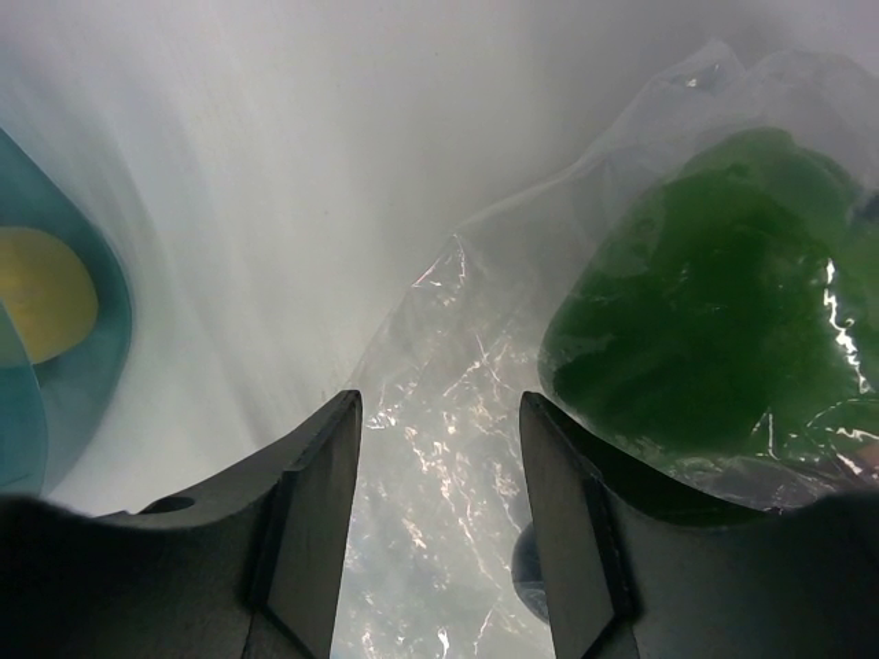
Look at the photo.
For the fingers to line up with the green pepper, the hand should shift 2.3 inches to the right.
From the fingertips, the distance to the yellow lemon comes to 7.1 inches.
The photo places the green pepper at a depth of 4.4 inches.
